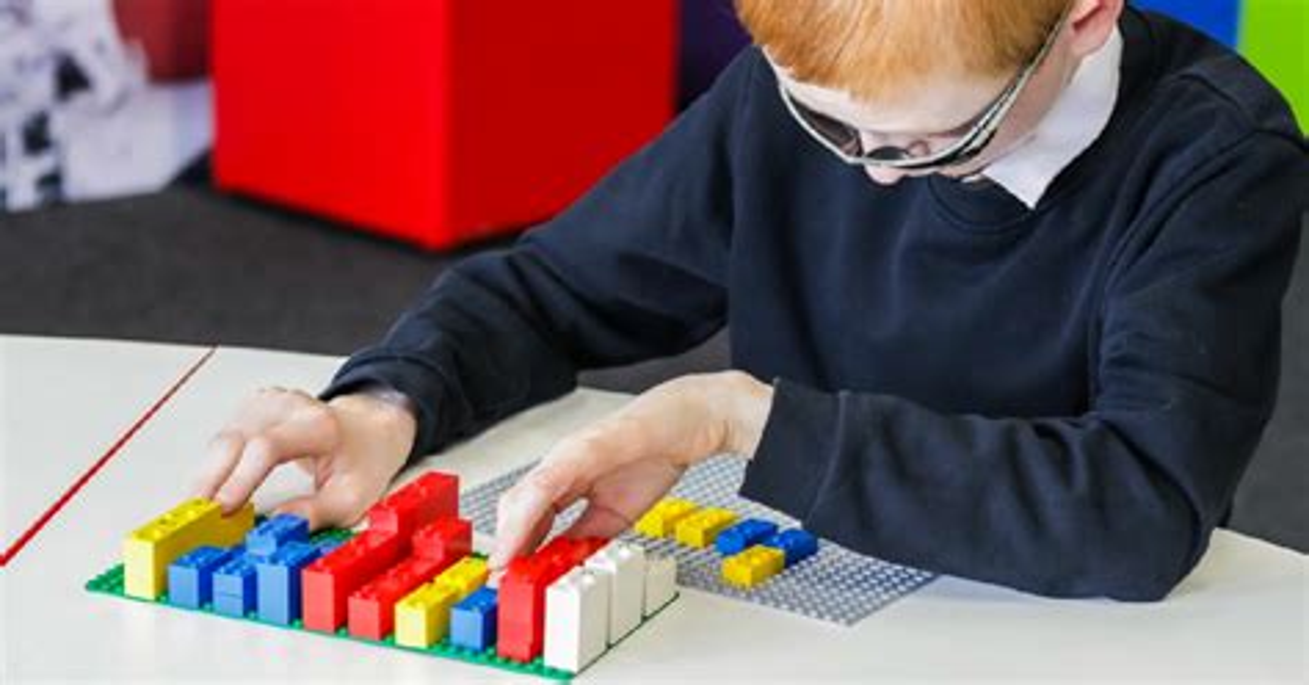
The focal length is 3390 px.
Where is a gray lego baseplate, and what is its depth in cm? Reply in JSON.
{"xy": [788, 589], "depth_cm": 170.1}
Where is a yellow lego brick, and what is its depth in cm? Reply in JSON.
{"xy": [178, 542], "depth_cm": 168.6}
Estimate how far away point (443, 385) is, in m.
1.906
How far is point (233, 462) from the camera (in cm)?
177.7
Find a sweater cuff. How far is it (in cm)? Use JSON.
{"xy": [793, 451], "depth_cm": 169.5}
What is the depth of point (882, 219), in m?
1.945
